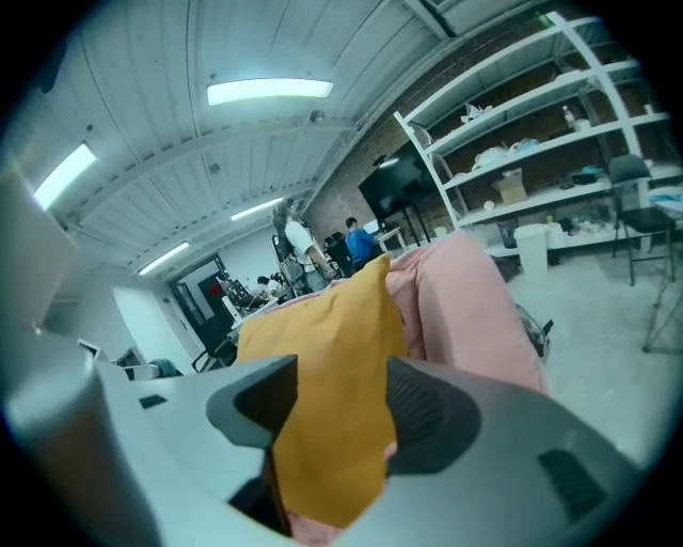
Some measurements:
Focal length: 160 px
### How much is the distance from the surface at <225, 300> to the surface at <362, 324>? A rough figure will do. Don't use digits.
one hundred eighty-seven centimetres

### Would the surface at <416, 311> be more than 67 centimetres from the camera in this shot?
no

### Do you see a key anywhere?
no

